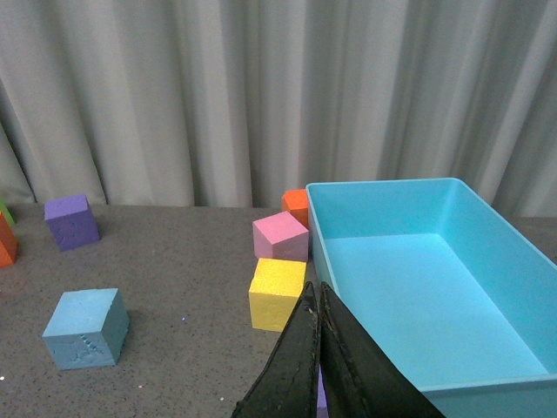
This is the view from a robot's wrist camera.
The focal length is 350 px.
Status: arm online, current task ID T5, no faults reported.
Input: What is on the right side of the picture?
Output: It is a large, empty light-blue bin.
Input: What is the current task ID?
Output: T5
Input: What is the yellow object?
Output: A yellow block
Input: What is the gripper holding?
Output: Nothing; its fingers look closed and empty
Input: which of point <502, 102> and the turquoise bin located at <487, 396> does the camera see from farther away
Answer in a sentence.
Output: Ranking point <502, 102> and the turquoise bin located at <487, 396> by depth, the farther comes out as point <502, 102>.
